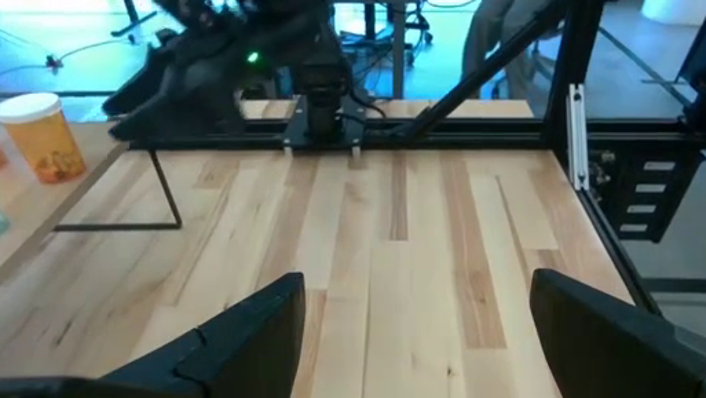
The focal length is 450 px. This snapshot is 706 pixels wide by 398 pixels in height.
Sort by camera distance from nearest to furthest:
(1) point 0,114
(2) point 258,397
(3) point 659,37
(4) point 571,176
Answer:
(2) point 258,397, (1) point 0,114, (4) point 571,176, (3) point 659,37

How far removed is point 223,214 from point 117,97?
0.215 meters

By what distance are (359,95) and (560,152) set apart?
334mm

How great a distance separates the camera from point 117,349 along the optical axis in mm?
432

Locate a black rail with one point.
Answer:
(589, 141)

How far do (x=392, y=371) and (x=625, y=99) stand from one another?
2.915m

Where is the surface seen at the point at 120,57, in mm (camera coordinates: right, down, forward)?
(-1711, -1045, 3395)

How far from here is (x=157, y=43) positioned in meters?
0.431

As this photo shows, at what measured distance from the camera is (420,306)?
45.3 cm

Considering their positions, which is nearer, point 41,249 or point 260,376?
point 260,376

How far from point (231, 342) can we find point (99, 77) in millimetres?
3554

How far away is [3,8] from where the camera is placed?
4.431 m

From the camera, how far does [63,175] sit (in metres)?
0.401

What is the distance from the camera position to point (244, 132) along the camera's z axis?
747 millimetres

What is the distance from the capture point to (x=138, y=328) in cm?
45.1

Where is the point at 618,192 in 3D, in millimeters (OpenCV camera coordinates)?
(442, -12, 715)

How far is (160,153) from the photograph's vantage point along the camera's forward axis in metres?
0.738

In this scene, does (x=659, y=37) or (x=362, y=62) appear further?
(x=659, y=37)
